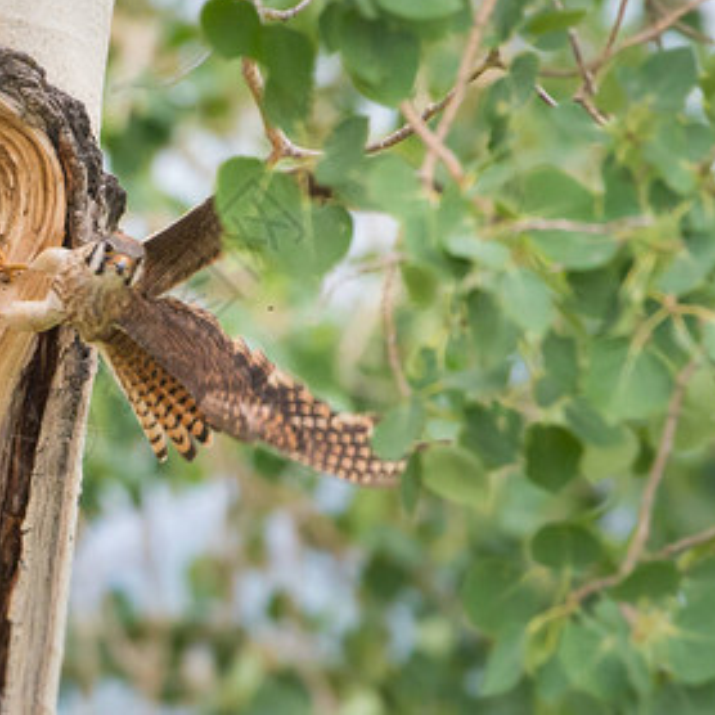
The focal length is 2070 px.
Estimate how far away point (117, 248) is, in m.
1.291
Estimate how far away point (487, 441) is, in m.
1.161
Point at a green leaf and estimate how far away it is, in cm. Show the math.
Position in the image: (286, 73)
Edge pixels: (284, 27), (291, 127)
Span in the image = √((291 − 284)² + (127 − 27)²) = 100 px
Physical span ≈ 5.5 cm
Distance from the camera = focal length × physical span ÷ span in the image = 2070 × 5.5 ÷ 100 = 113.8 cm
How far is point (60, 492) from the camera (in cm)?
129.5
